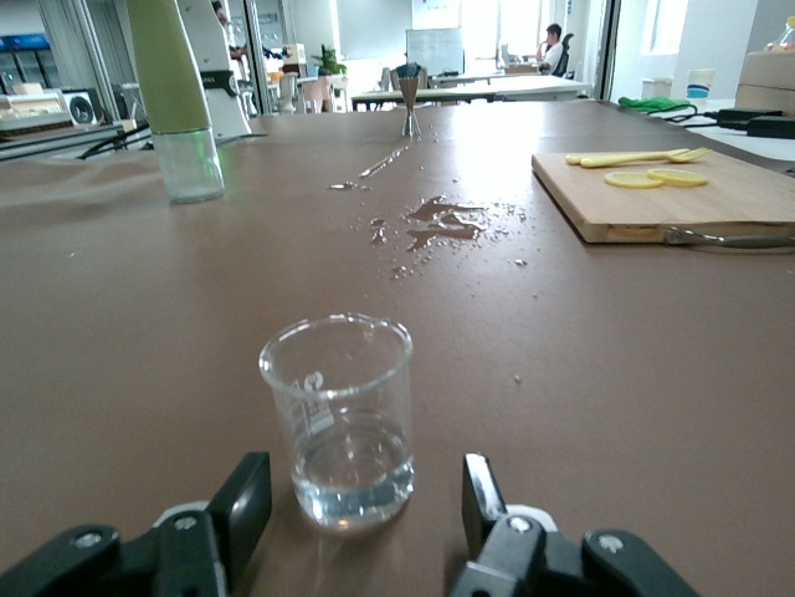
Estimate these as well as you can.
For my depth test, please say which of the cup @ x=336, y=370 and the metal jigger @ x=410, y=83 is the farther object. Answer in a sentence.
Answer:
Comparing the metal jigger @ x=410, y=83 and the cup @ x=336, y=370, the more distant object is the metal jigger.
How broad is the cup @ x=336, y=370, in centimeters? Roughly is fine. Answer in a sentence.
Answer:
To grasp the cup @ x=336, y=370, the gripper must open about 5 cm.
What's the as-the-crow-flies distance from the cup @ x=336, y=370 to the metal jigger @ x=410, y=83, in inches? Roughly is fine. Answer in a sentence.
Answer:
The distance separating the cup @ x=336, y=370 and the metal jigger @ x=410, y=83 is roughly 36 in.
